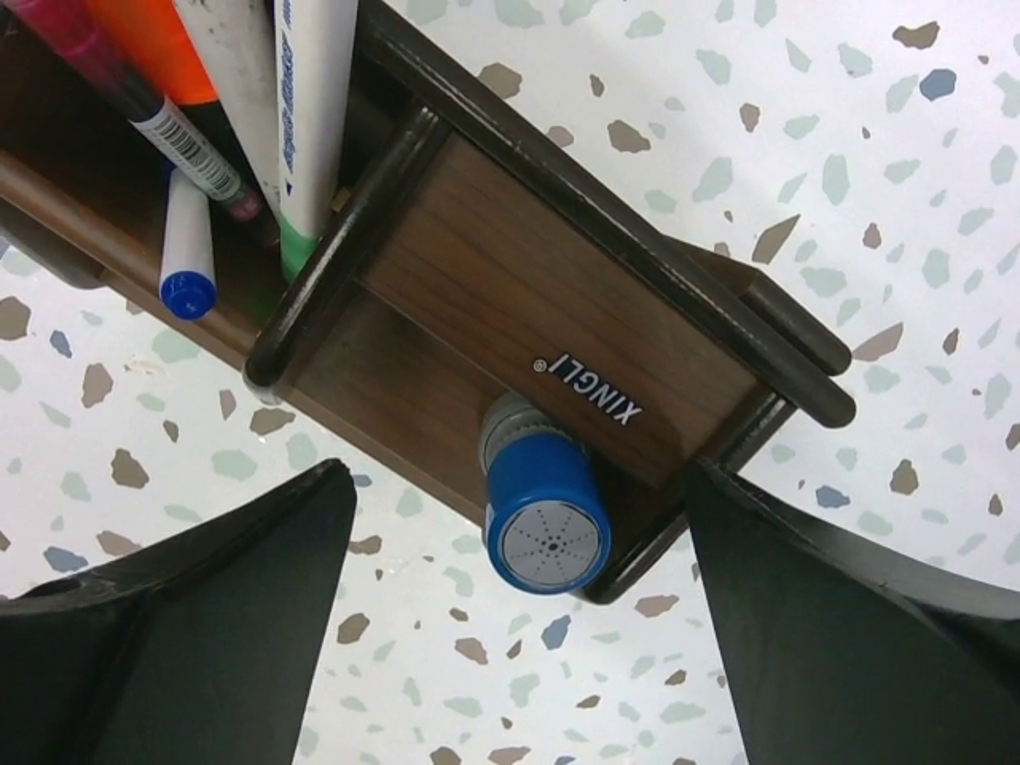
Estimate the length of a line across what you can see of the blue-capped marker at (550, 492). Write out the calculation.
True size ≈ 2.4 cm
Opposite edges: (488, 495), (596, 491)
Apparent size = sqrt((596 - 488)^2 + (495 - 491)^2) = 108 px
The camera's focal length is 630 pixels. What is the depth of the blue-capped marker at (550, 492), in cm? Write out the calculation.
Depth = focal length * true size / apparent size = 630 * 2.4 / 108 = 14.0 cm
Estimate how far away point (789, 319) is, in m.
0.14
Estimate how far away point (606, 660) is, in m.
0.33
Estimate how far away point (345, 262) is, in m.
0.13
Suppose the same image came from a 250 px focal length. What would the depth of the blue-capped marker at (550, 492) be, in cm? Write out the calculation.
Depth = focal length * true size / apparent size = 250 * 2.4 / 108 = 5.6 cm
